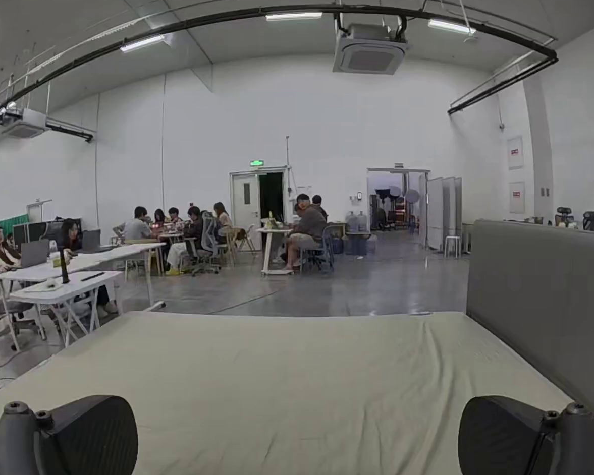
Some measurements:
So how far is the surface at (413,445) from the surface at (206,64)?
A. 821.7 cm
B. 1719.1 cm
A
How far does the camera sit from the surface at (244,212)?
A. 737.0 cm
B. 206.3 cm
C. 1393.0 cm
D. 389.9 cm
A
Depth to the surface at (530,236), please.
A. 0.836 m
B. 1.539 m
A
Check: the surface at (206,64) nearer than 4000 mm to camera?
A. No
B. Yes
A
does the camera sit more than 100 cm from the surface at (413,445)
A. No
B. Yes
A
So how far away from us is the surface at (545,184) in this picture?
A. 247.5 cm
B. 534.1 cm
B
